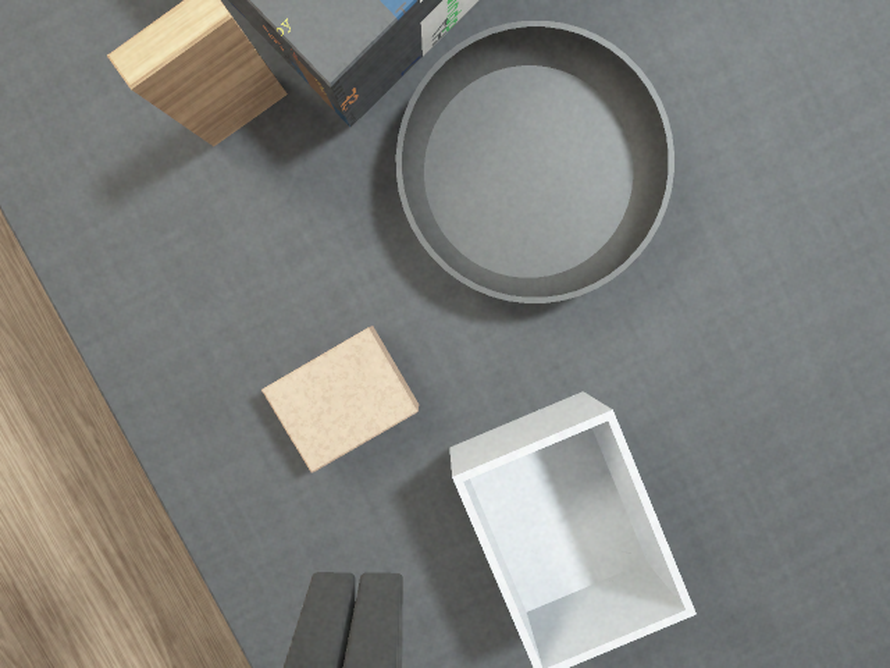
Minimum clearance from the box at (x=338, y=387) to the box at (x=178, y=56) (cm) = 10.2
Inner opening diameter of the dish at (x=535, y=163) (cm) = 10.8
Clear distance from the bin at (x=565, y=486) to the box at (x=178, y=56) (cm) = 16.7
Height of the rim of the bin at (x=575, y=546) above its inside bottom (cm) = 4.5
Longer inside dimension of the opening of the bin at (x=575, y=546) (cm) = 7.9
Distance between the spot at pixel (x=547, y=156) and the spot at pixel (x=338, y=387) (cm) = 13.3
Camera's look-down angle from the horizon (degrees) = 87
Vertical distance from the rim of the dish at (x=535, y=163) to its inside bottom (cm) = 1.8
